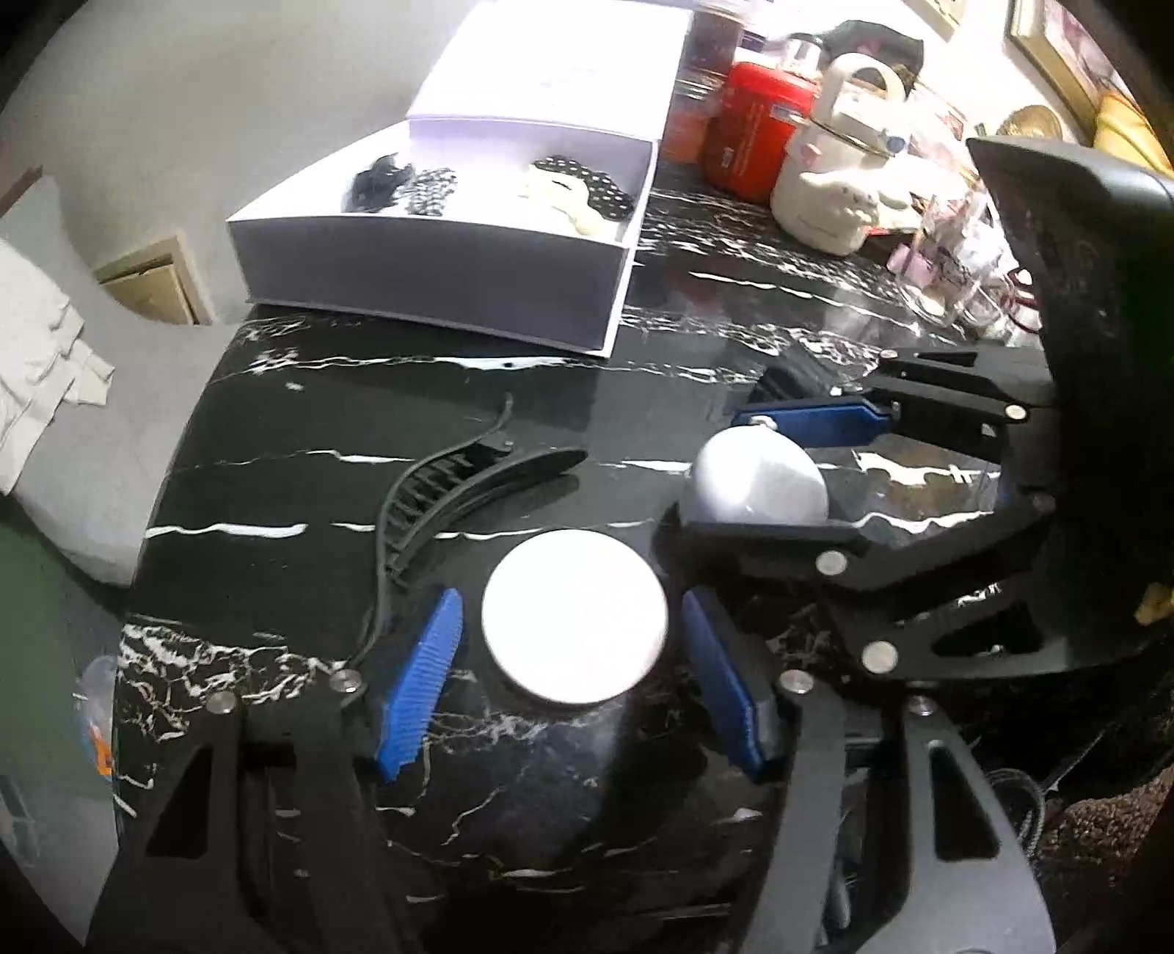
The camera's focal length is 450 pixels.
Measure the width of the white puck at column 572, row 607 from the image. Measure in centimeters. 4.6 cm
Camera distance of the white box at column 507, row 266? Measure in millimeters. 178 mm
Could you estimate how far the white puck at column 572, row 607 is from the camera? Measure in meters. 0.106 m
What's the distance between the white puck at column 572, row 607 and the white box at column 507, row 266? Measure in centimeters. 14.3 cm
